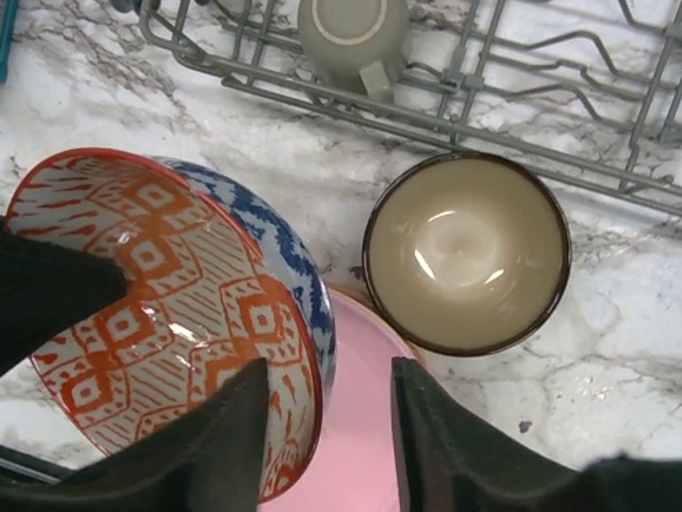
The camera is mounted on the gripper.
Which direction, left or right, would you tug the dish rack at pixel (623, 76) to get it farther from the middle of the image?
right
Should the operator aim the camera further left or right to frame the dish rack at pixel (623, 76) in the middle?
right
